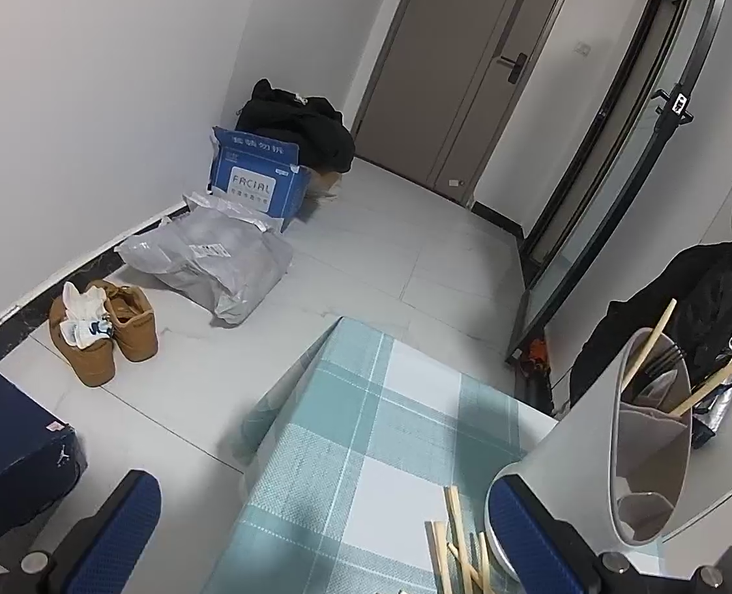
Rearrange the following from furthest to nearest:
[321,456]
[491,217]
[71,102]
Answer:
[491,217], [71,102], [321,456]

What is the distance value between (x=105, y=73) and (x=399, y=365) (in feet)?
2.555

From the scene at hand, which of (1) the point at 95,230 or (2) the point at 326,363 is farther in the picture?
(1) the point at 95,230

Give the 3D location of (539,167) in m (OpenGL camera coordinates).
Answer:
(1.045, 0.810, -2.191)

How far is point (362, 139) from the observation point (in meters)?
2.424

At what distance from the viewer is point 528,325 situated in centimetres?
127.2

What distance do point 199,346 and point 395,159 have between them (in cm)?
197.5

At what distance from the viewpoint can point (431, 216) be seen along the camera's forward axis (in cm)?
204.2

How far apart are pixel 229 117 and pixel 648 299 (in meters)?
1.207

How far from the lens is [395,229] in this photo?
5.586 feet

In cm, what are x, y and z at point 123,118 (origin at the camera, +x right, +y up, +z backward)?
(-50.4, 41.9, -70.5)

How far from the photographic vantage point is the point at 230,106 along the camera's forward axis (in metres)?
1.110

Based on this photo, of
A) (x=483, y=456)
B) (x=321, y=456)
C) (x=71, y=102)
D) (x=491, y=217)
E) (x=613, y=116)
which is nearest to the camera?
(x=321, y=456)

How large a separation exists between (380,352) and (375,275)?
3.251 ft

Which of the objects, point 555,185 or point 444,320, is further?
point 555,185

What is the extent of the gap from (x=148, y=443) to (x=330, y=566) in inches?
21.35

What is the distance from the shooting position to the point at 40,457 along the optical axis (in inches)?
14.08

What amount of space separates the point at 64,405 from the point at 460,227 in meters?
1.936

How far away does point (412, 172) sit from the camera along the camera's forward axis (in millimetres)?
2452

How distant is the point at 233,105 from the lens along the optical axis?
3.681 feet

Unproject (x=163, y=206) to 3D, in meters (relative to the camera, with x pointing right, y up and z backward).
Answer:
(-0.551, 0.275, -1.006)

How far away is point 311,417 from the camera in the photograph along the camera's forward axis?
0.269m

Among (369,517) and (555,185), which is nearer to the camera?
(369,517)
